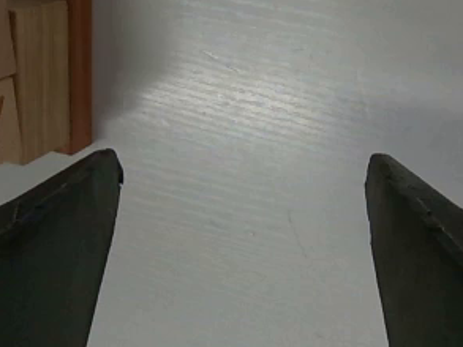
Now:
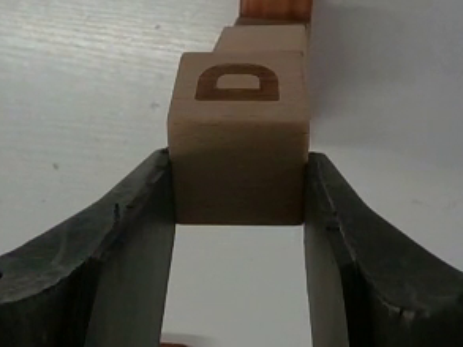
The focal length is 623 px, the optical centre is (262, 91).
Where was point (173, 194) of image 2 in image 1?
on the gripper
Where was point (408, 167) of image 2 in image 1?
[201, 183]
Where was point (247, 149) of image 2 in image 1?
moved
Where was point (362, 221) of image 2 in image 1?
on the gripper
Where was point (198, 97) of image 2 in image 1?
moved
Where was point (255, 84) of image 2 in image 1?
moved
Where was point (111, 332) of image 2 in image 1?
on the gripper
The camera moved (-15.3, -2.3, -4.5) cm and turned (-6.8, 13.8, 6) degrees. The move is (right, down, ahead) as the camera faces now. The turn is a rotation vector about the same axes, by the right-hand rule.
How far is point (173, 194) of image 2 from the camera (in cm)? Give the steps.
Match in image 1: it moves with the camera, so can't triangulate
Depth by eye ≈ 14.0 cm
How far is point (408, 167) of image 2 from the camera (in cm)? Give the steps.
Match in image 1: (201, 183)
Lens distortion: small
Corrected for the turn = (201, 183) rotated by (6.8, -13.8, -6) degrees = (51, 125)
Disparity in x = 51 − 408 = -357 px
Pixels from centre = 51 − 262 = -211 px
Depth = (focal length × move right − pixels from centre × move ahead) / disparity = (623 × (-15.3) − (-211) × (-4.5)) / (-357) = (-9531.9 − 949.5) / (-357) = -10481.4 / (-357) = 29.4 cm
